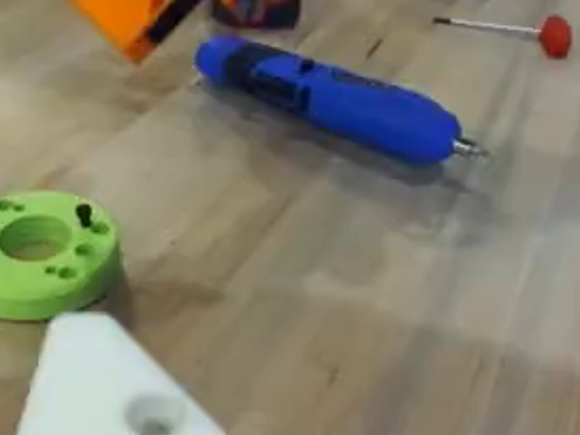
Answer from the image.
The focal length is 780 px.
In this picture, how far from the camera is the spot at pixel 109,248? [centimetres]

40.3 cm

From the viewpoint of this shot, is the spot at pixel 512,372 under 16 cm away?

nope

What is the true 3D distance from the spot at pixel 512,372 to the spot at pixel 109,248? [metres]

0.215 m

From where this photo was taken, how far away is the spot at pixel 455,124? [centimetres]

51.8 cm

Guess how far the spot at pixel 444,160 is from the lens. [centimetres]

55.1 cm

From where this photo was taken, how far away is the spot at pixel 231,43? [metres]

0.586 m

